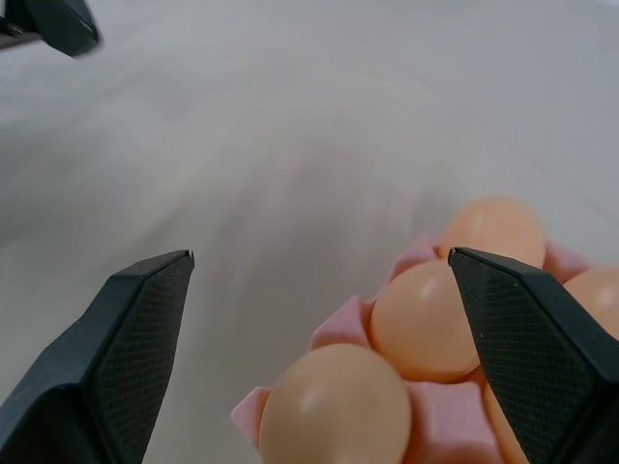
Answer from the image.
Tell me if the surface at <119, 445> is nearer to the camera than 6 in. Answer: Yep
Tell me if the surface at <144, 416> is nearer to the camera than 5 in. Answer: Yep
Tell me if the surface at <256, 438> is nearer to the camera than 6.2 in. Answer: Yep
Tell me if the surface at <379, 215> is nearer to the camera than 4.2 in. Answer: Nope
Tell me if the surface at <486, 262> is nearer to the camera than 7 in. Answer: Yep
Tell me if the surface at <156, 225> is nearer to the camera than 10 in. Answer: Yep
